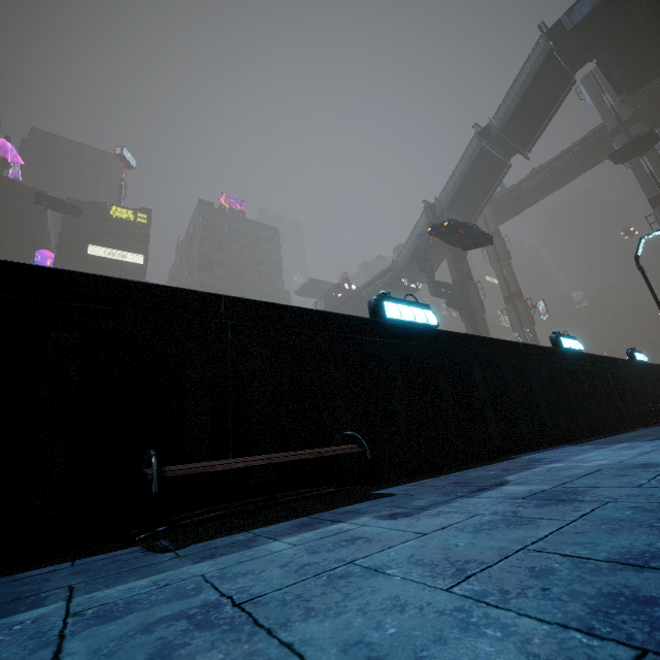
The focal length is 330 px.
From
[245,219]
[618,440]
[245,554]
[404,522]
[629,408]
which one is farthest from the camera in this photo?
[245,219]

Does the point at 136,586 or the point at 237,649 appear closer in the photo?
the point at 237,649

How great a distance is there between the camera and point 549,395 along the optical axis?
627 cm

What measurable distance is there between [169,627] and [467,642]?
753 millimetres

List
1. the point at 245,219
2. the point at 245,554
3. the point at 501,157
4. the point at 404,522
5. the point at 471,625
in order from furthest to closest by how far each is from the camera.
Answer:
the point at 245,219 → the point at 501,157 → the point at 404,522 → the point at 245,554 → the point at 471,625

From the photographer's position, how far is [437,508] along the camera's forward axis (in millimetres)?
1917

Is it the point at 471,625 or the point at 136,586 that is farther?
the point at 136,586

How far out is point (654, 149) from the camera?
103 ft

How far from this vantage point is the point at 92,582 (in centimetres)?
137

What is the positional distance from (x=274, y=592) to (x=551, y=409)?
667cm

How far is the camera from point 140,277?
182 feet

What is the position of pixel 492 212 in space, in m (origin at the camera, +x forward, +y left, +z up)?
(44.62, -21.96, 15.83)

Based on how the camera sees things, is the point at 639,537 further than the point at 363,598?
Yes

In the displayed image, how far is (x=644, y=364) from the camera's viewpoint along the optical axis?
1145 centimetres

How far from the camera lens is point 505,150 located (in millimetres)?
30000

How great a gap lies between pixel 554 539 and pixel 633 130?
4781 centimetres

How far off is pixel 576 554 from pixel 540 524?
39cm

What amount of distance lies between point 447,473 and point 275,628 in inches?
132

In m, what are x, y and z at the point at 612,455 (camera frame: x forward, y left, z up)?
(3.42, -2.93, -1.30)

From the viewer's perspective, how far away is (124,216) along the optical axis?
56.3 m

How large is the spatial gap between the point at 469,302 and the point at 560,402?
95.0 feet

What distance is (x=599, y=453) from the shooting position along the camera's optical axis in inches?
149

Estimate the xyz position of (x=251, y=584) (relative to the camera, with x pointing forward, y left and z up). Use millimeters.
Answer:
(1111, 266, -856)
